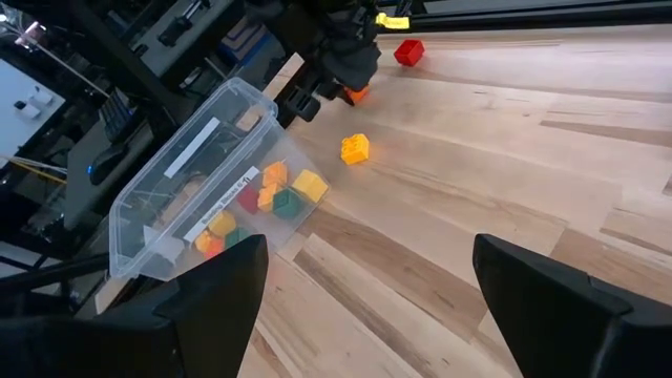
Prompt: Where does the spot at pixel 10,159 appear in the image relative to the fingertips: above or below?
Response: above

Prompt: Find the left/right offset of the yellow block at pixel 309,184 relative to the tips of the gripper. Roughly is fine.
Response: left 5 centimetres

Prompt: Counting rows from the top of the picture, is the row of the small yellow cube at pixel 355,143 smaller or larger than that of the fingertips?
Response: smaller

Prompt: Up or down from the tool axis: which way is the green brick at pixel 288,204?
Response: down

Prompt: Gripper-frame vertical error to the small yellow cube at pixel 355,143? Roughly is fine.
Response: down 5 centimetres

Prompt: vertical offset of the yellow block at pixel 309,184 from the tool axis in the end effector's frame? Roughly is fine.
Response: down 9 centimetres

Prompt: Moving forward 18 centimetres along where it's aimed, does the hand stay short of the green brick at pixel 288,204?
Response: yes

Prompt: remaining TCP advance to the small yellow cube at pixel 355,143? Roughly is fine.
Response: approximately 36 centimetres

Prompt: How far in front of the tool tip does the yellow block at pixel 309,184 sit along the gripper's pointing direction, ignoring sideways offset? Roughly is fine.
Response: approximately 31 centimetres

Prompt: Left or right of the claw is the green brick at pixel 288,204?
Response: left

